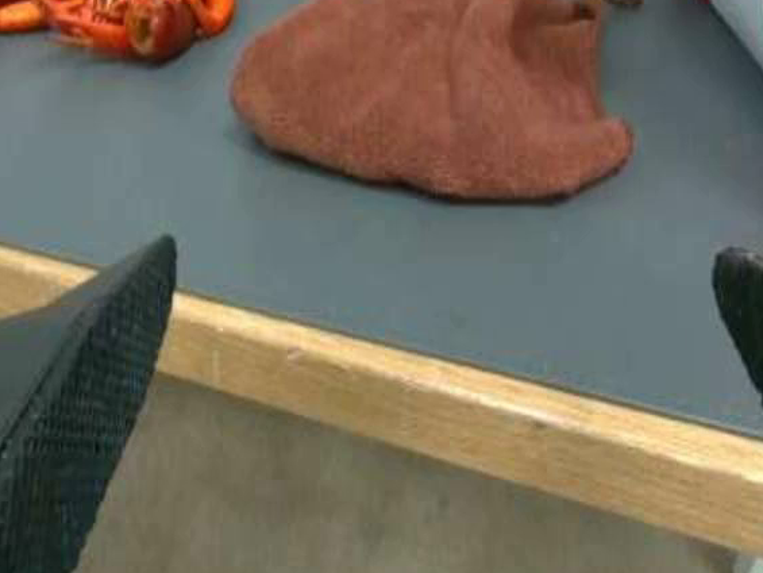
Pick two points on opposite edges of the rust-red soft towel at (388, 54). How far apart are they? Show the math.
Actual span ≈ 15.2 cm
Opposite edges: (266, 30), (599, 96)
Apparent span = √((599 - 266)² + (96 - 30)²) = 339 px
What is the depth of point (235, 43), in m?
0.353
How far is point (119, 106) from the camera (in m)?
0.301
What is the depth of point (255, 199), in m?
0.251
